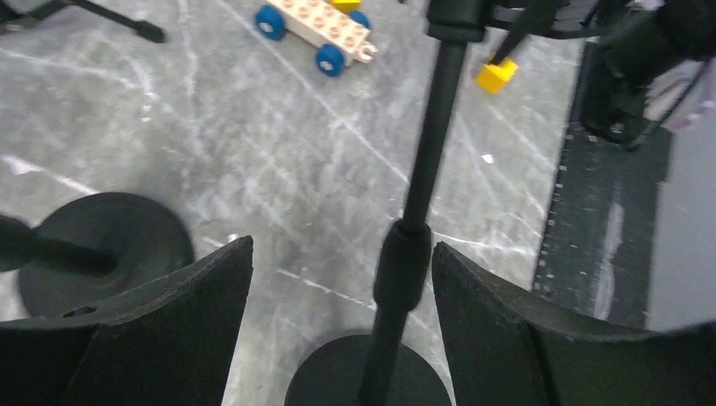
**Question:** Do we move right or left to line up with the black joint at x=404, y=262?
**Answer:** Right.

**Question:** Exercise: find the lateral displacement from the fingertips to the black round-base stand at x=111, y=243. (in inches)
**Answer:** 6.5 in to the left.

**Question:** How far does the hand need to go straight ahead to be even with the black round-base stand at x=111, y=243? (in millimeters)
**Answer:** 56 mm.

